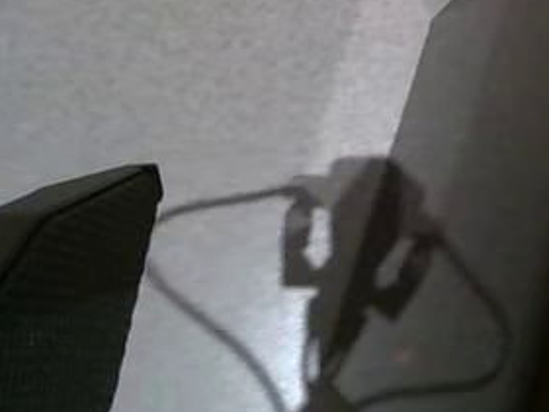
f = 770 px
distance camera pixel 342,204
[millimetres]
597 millimeters or so.

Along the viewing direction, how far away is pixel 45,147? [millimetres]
Estimated at 619 millimeters.

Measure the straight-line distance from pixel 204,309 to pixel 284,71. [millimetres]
Around 193 millimeters.

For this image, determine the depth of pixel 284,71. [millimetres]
Pixel 284,71 sits about 606 millimeters away.

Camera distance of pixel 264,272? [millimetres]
It's about 599 millimeters away.

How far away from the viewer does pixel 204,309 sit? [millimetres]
Looks like 602 millimeters.

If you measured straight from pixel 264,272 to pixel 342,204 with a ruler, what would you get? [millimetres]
I'd say 79 millimeters.

